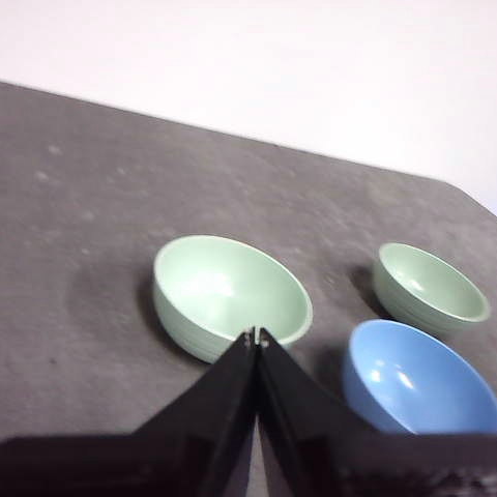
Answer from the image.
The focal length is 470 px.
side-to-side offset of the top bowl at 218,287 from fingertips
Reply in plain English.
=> The TCP must translate sideways to align with the top bowl at 218,287, by 3.4 cm to the left.
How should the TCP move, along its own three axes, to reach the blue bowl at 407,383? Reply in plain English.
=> The TCP reaches the blue bowl at 407,383 after a tool-frame translation of 14.2 cm to the right, 20.0 cm down and 25.3 cm forward.
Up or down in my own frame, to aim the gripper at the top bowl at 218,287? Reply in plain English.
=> For pointing at the top bowl at 218,287, the required vertical shift in the gripper frame is down.
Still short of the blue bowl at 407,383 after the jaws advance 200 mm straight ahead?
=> yes
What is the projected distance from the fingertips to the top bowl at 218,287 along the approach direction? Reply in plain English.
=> The forward offset of the top bowl at 218,287 from the gripper's fingertips along the approach axis is 28.9 cm.
